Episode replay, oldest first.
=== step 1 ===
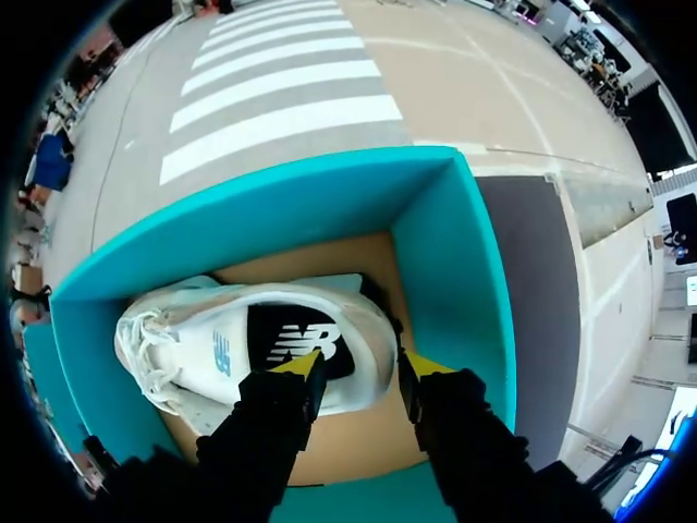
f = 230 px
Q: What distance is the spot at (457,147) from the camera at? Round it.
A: 10 inches.
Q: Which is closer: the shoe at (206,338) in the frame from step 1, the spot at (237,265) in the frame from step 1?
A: The shoe at (206,338) in the frame from step 1.
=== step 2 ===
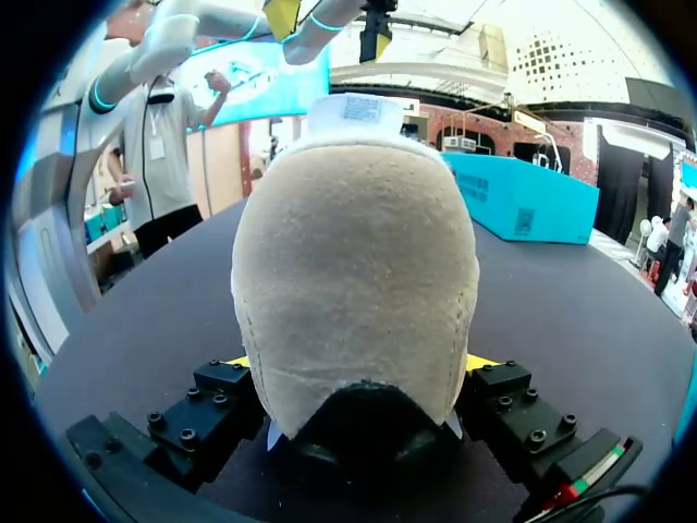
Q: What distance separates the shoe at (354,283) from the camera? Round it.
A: 2 inches.
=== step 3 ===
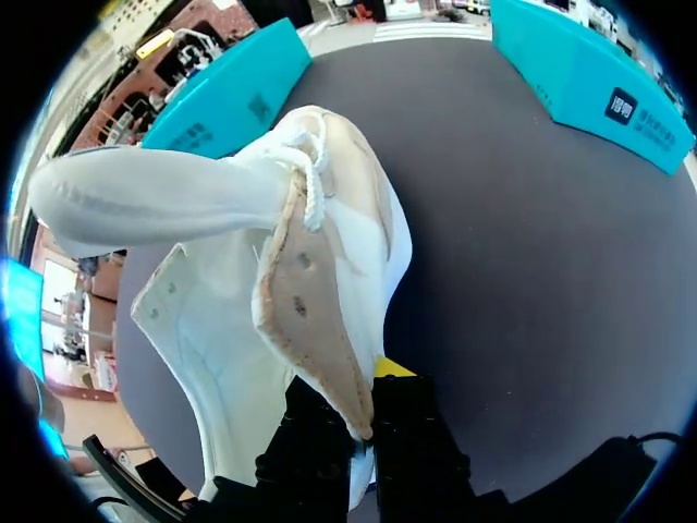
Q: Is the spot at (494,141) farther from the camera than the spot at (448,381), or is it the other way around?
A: The spot at (494,141).
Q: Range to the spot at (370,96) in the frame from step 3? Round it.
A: 10 inches.
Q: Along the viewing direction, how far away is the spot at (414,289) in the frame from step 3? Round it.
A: 7 inches.
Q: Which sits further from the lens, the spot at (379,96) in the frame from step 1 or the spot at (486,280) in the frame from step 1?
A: The spot at (379,96) in the frame from step 1.
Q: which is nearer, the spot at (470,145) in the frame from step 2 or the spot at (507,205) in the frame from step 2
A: The spot at (507,205) in the frame from step 2.
